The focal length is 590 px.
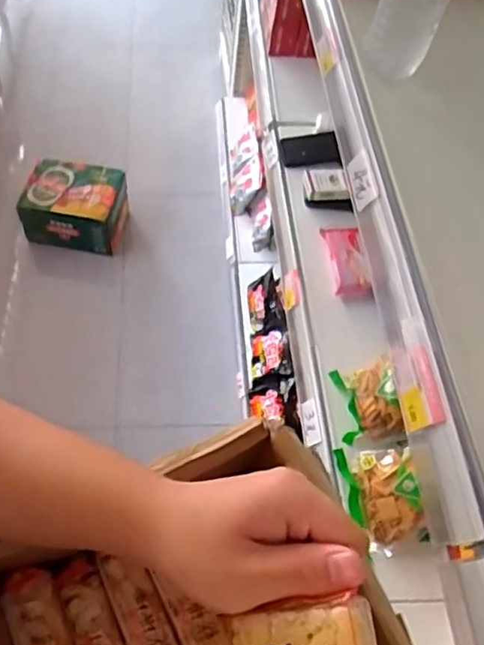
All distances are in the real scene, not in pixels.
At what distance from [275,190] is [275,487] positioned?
92.8 cm

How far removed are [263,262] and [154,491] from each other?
1.276 metres

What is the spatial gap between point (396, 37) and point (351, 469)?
565 mm

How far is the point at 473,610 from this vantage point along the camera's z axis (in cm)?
45.6

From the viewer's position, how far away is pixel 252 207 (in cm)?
164.2

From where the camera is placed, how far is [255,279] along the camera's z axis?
1.577 metres

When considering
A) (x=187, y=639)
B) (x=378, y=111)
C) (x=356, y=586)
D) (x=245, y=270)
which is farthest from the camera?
(x=245, y=270)

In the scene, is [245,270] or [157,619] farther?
[245,270]

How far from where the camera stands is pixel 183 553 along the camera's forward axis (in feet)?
1.022

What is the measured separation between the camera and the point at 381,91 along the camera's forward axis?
0.718m

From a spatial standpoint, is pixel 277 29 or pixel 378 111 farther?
pixel 277 29

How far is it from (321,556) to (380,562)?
1.946 ft

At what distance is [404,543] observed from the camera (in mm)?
820

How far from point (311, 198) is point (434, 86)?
15.81 inches

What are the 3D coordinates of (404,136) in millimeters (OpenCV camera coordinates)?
(193, -226, 726)

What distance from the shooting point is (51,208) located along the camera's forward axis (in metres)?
1.619

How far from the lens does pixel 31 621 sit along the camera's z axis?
0.411 m

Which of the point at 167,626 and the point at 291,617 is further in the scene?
the point at 167,626

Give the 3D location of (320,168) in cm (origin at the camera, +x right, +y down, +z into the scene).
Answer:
(14.2, -29.2, 111.8)

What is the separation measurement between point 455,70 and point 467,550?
1.675ft

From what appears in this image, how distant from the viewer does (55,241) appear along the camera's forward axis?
1705mm

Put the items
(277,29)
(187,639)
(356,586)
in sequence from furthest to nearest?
1. (277,29)
2. (187,639)
3. (356,586)

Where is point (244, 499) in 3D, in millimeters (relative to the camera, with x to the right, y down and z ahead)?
(0, 91, 317)
